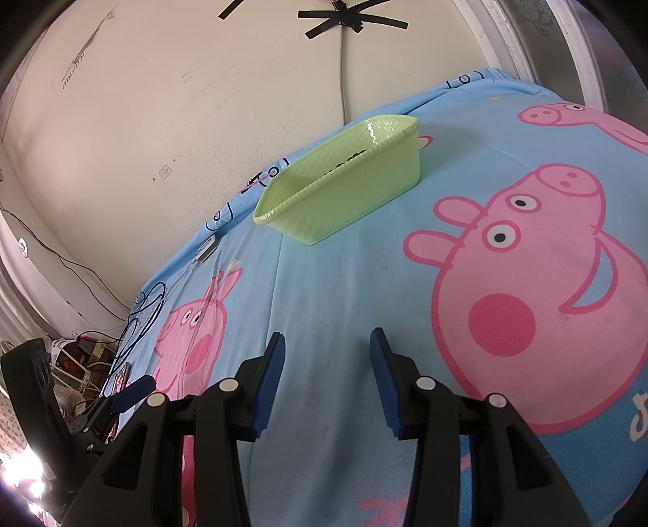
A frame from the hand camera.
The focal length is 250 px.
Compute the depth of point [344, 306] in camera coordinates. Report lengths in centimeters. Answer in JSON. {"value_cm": 15.9}
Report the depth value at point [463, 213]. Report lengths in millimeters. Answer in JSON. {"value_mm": 148}
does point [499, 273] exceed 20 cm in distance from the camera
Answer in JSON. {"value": false}
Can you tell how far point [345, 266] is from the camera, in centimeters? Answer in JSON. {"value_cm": 18.6}
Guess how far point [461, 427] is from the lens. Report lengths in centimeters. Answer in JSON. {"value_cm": 6.1}
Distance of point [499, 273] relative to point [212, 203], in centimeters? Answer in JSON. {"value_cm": 56.1}
